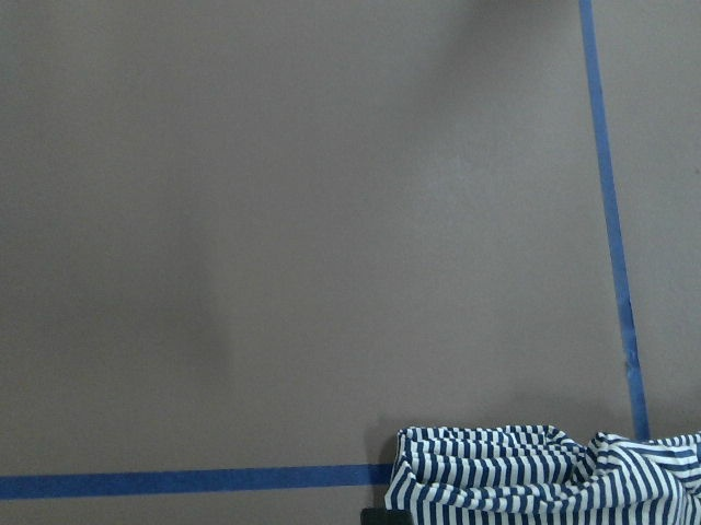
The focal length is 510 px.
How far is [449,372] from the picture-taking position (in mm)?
270

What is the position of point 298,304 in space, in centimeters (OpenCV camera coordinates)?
(-2.7, 2.0, 26.2)

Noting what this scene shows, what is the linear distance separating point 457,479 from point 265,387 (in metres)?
0.100

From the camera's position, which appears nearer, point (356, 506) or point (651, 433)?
point (356, 506)

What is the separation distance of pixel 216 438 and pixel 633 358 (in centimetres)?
23.5

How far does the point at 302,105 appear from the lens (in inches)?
11.29

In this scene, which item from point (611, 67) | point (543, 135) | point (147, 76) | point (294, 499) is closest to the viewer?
point (294, 499)

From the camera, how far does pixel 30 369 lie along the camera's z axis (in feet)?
0.757

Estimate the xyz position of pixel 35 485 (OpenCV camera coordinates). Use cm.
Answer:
(-13.8, 9.6, 22.1)

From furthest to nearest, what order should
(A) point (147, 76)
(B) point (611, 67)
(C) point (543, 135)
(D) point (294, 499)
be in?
1. (B) point (611, 67)
2. (C) point (543, 135)
3. (A) point (147, 76)
4. (D) point (294, 499)

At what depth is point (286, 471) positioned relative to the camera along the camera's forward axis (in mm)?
244

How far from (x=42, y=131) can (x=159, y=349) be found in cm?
12.5

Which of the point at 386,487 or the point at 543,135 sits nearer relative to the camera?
the point at 386,487

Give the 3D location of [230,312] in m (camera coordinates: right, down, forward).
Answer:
(-0.060, 0.023, 0.254)

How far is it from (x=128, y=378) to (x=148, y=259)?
5.8 cm

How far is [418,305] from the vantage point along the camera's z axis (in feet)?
0.900

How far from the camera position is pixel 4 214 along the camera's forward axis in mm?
242

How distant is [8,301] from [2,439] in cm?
6.1

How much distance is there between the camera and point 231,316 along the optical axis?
25.4cm

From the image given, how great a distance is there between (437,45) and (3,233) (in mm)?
260

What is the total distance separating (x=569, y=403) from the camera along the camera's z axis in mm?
280

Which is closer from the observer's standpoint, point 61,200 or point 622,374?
point 61,200

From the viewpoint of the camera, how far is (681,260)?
0.316 m
